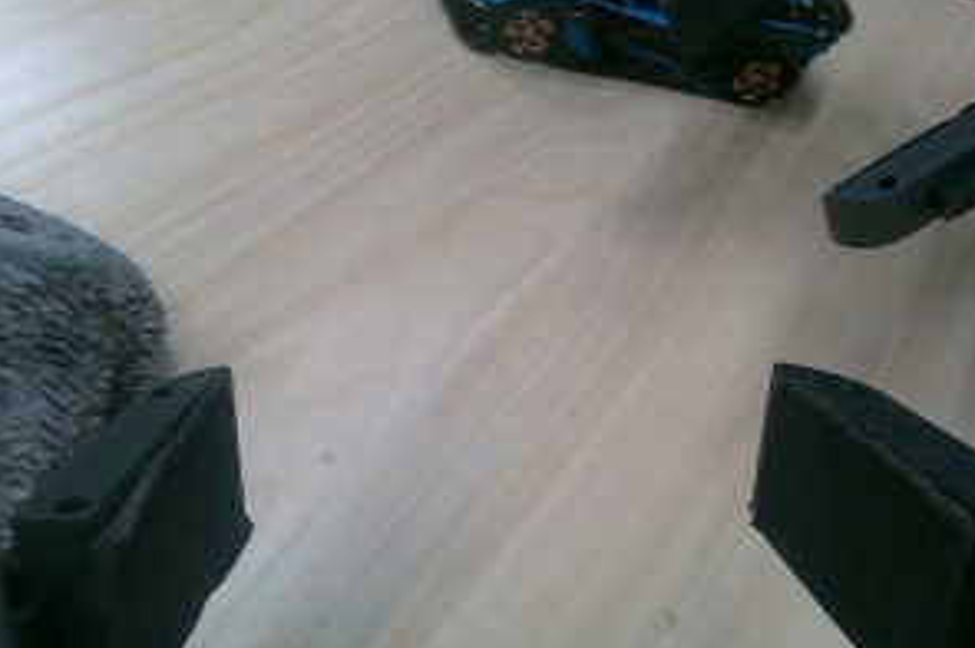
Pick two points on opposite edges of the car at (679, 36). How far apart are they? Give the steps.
Real size ≈ 13.8 cm
Edge pixels: (461, 36), (841, 36)
Size in the image = 841 − 461 = 380 px
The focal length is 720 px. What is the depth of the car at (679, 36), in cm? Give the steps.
Distance = focal length × real size / size in the image = 720 × 13.8 / 380 = 26.1 cm
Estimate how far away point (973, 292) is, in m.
0.247
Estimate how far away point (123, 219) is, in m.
0.196
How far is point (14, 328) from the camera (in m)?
0.129
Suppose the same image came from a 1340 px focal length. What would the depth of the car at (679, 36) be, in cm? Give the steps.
Distance = focal length × real size / size in the image = 1340 × 13.8 / 380 = 48.7 cm
